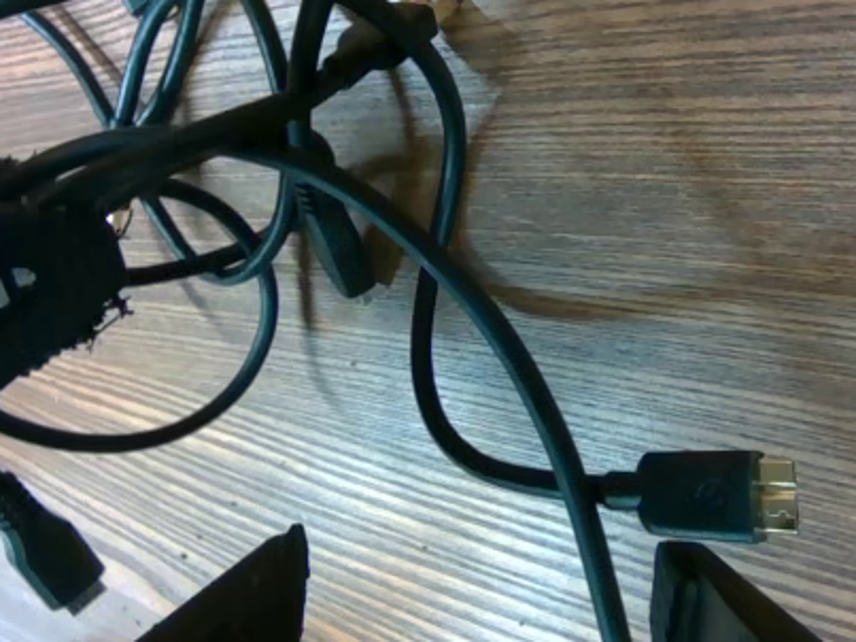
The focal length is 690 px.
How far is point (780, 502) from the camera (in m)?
0.12
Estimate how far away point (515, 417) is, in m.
0.20
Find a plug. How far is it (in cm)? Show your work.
Pixel: (706, 494)
Endpoints: (602, 496), (795, 496)
Size in the image = 795 − 602 = 193 px
True size ≈ 3.4 cm
Distance = focal length × true size / size in the image = 690 × 3.4 / 193 = 12.2 cm
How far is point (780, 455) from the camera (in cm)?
15.8
